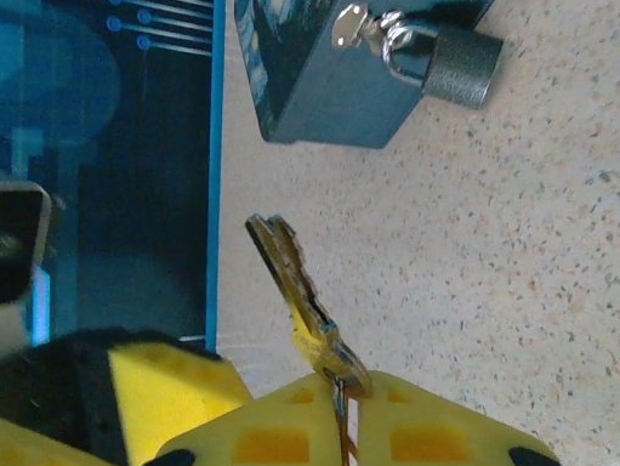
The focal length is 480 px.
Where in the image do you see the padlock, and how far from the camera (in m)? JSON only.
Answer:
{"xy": [444, 61], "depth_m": 0.201}

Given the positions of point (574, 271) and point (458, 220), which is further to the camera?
point (458, 220)

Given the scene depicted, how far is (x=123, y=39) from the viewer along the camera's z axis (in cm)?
67.4

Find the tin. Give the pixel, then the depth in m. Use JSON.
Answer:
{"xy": [318, 47], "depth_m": 0.207}

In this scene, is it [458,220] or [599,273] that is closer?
[599,273]

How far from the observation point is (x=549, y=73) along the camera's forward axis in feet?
0.60

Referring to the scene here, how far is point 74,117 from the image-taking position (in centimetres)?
65.6

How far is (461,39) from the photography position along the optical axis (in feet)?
0.65

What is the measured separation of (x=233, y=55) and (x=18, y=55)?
0.28m

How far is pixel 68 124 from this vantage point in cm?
65.4

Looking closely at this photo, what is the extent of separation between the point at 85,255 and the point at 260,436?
2.200ft

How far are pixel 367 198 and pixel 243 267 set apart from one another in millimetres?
269

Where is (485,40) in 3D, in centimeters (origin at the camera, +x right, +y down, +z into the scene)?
(7.6, -8.3, 19.7)

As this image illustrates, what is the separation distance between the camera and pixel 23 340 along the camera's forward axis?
170mm

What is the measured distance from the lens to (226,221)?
1.994ft

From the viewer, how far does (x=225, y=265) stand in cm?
61.3

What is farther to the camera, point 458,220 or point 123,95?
point 123,95

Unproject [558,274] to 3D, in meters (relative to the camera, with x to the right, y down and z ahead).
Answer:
(0.096, 0.016, 0.178)

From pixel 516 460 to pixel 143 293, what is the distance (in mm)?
701
